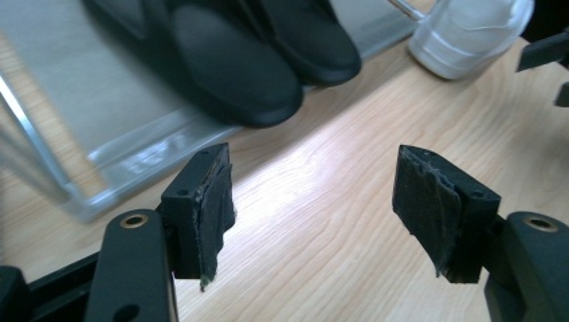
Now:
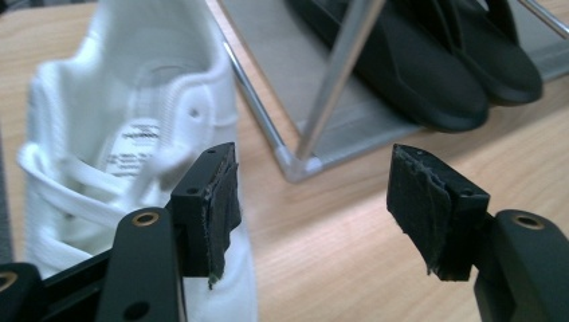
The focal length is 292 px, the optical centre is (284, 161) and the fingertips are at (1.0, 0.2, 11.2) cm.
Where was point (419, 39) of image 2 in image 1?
[228, 33]
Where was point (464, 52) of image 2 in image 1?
[279, 39]
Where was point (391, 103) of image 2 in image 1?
[203, 108]
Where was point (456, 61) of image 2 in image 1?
[270, 49]
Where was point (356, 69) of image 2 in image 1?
[162, 76]
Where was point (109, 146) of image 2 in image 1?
out of view
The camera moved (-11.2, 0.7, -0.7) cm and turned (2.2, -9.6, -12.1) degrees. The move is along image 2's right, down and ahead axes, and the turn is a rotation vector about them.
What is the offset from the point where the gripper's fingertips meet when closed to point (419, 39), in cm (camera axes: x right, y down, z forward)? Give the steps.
Same point in image 1: (228, 33)
Lens distortion: small
Corrected for the turn = (228, 33) rotated by (-2.2, 9.6, 12.1) degrees = (304, 44)
Parallax in x = 304 - 419 = -115 px
Pixels from centre = 304 - 284 = 20 px
Depth = (focal length × move right - pixels from centre × move ahead) / parallax = (292 × (-11.2) - 20 × (-0.7)) / (-115) = (-3270.4 - (-14)) / (-115) = -3256.4 / (-115) = 28.3 cm
Right of the camera = (x - centre x) × depth / focal length = (419 - 284) × 28.3 / 292 = 13.1 cm
Down from the camera = (y - centre y) × depth / focal length = (39 - 161) × 28.3 / 292 = -11.8 cm
From the fingertips = (right, down, depth) - fingertips = (13.1, -11.8, 28.3) - (1.0, 0.2, 11.2) = (12.1, -12.0, 17.1) cm
Would closing now pinch that exact spot? no
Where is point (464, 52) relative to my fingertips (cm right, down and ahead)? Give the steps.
Same point in image 1: (279, 39)
Lens distortion: small
Corrected for the turn = (279, 39) rotated by (-2.2, 9.6, 12.1) degrees = (352, 57)
Parallax in x = 352 - 464 = -112 px
Pixels from centre = 352 - 284 = 68 px
Depth = (focal length × move right - pixels from centre × move ahead) / parallax = (292 × (-11.2) - 68 × (-0.7)) / (-112) = (-3270.4 - (-47.6)) / (-112) = -3222.8 / (-112) = 28.8 cm
Right of the camera ≈ 18.0 cm
Down from the camera ≈ -10.8 cm
From the fingertips = (right, down, depth) - fingertips = (18.0, -10.8, 28.8) - (1.0, 0.2, 11.2) = (17.0, -11.0, 17.6) cm
Would closing now pinch that exact spot? no
